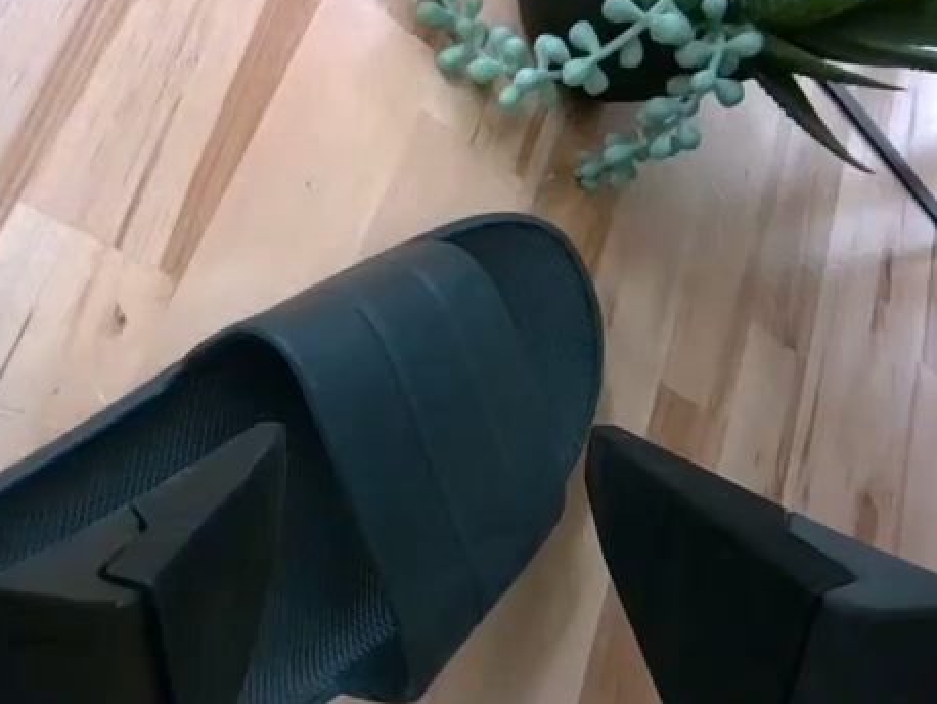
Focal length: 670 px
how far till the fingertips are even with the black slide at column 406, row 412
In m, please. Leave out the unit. 0.042
